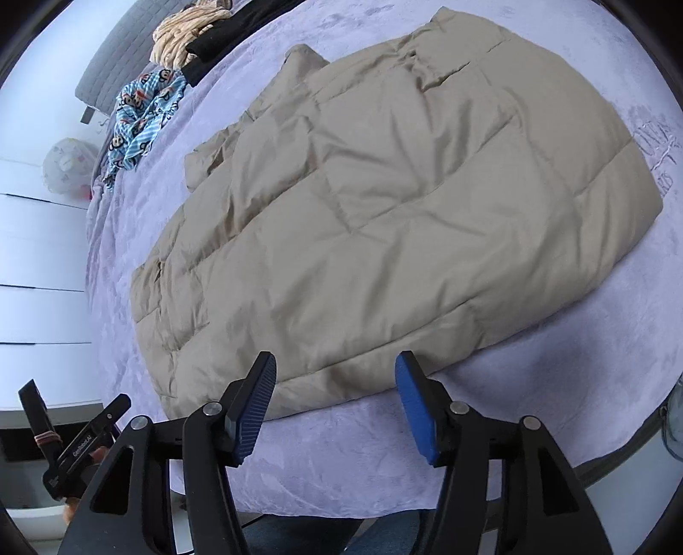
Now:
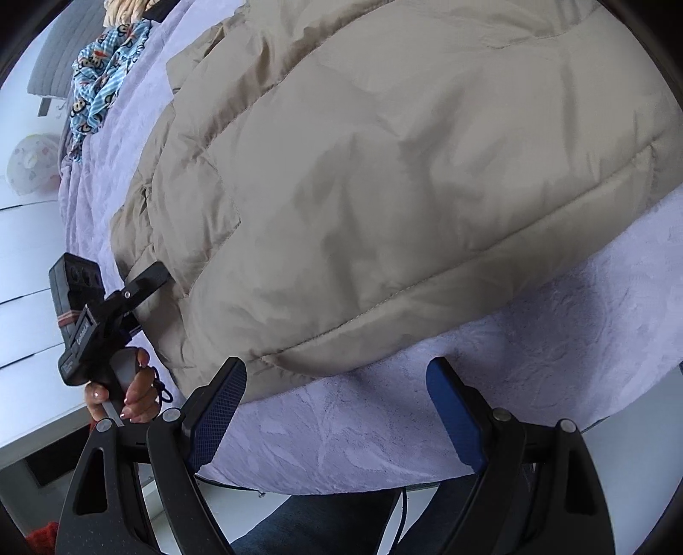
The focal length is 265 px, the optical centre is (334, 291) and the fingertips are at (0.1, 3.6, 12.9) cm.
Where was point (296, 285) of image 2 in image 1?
[225, 367]
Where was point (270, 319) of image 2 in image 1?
[216, 380]
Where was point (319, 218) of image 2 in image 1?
[236, 339]
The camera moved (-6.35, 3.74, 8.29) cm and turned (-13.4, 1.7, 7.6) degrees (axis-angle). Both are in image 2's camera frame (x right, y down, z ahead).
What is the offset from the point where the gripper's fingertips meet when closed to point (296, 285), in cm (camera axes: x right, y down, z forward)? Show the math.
Same point in image 1: (225, 367)
Lens distortion: too large to triangulate
Depth ≈ 12.5 cm
Right of the camera = (x − centre x) × depth ÷ focal length = (296 − 334) × 12.5 ÷ 265 = -1.8 cm
Down from the camera = (y − centre y) × depth ÷ focal length = (285 − 291) × 12.5 ÷ 265 = -0.3 cm
From the fingertips = (right, down, depth) − fingertips = (-1.8, -0.3, 12.5) − (0.1, 3.6, 12.9) = (-1.9, -3.9, -0.4) cm
Between the fingers? no
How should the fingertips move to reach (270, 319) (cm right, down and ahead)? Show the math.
Same point in image 1: (216, 380)
Lens distortion: too large to triangulate
Depth ≈ 14.3 cm
Right of the camera = (x − centre x) × depth ÷ focal length = (270 − 334) × 14.3 ÷ 265 = -3.5 cm
Down from the camera = (y − centre y) × depth ÷ focal length = (319 − 291) × 14.3 ÷ 265 = 1.5 cm
From the fingertips = (right, down, depth) − fingertips = (-3.5, 1.5, 14.3) − (0.1, 3.6, 12.9) = (-3.6, -2.1, 1.4) cm
Between the fingers? no
